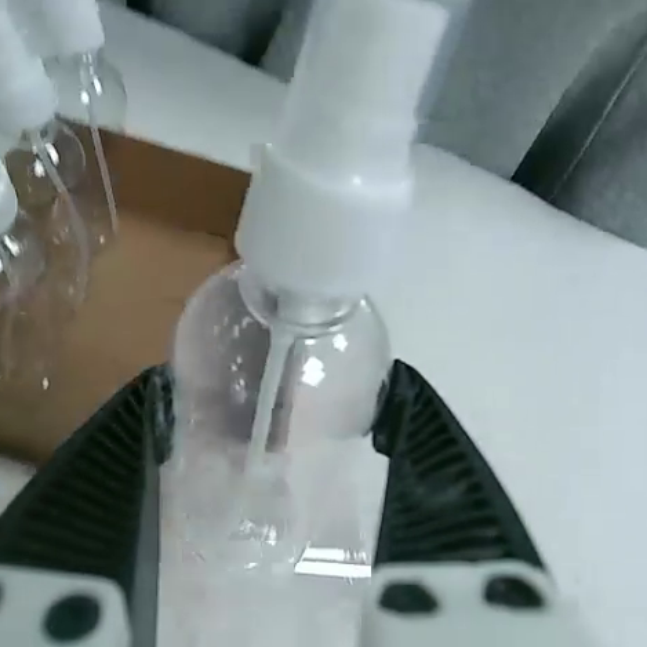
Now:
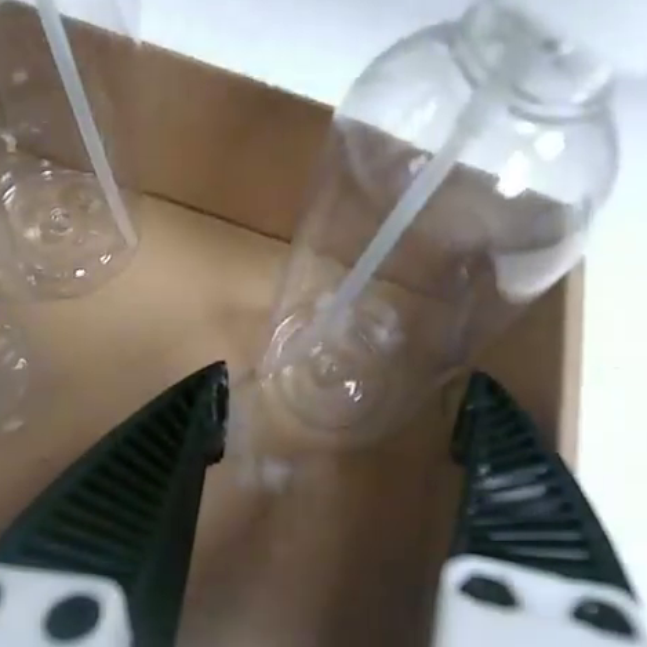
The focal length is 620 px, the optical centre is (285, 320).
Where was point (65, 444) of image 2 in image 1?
[114, 376]
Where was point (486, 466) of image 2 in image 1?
on the gripper
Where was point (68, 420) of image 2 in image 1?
[113, 366]
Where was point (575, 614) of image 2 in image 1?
on the gripper
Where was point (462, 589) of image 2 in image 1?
on the gripper
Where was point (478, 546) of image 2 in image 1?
on the gripper
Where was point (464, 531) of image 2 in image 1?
on the gripper
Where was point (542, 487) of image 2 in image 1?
on the gripper
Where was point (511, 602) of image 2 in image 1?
on the gripper
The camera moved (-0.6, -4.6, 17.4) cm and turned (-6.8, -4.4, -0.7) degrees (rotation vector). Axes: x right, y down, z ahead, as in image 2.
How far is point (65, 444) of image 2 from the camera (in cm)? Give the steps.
In image 1: (114, 376)
Lens distortion: small
Corrected for the turn = (114, 376) rotated by (6.8, 4.4, 0.7) degrees = (165, 300)
Parallax in y = 300 − 444 = -144 px
Pixels from centre = 300 − 320 = -20 px
Depth = (focal length × move down − pixels from centre × move ahead) / parallax = (620 × (-4.6) − (-20) × 17.4) / (-144) = (-2852 − (-348)) / (-144) = -2504 / (-144) = 17.4 cm
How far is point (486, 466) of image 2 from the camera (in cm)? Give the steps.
In image 1: it moves with the camera, so can't triangulate
Depth by eye ≈ 9.9 cm
